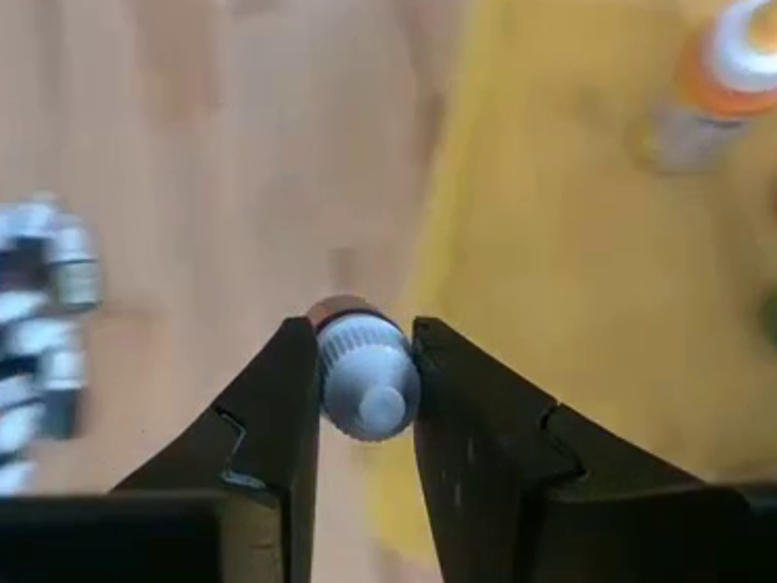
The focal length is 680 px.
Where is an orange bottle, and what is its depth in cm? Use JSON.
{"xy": [748, 55], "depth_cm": 20.2}
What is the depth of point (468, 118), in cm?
31.5
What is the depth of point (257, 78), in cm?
34.3
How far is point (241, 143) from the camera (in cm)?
33.8
